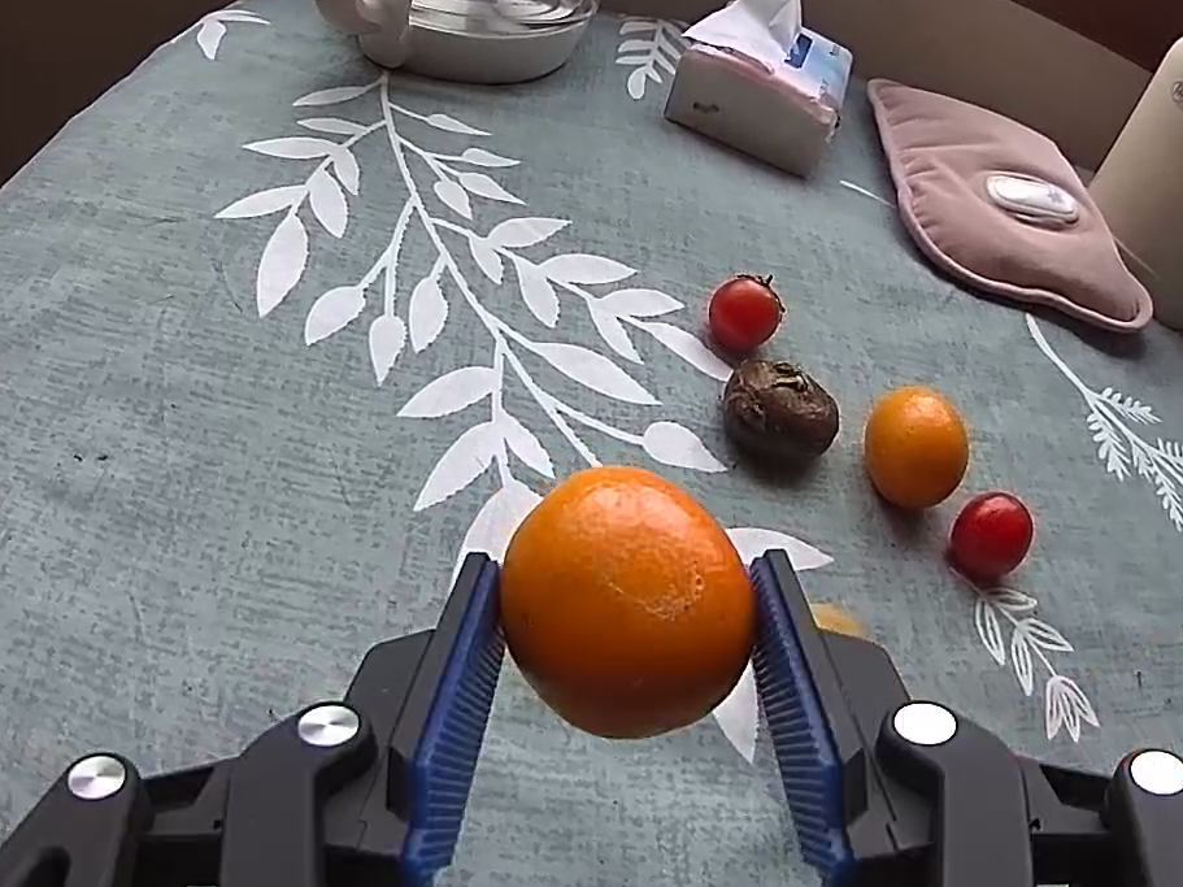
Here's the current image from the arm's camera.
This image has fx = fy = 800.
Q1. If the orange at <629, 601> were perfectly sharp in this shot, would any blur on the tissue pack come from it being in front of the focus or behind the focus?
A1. Behind the focus.

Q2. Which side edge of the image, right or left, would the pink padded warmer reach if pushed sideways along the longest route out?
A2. Left.

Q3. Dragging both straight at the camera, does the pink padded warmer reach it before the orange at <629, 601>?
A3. No.

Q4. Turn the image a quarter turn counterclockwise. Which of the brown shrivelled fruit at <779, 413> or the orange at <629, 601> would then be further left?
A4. The brown shrivelled fruit.

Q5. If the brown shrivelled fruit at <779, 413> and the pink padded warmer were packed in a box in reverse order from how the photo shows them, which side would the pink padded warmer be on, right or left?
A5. Left.

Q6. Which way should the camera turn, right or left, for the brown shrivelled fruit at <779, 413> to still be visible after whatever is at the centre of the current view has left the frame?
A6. Right.

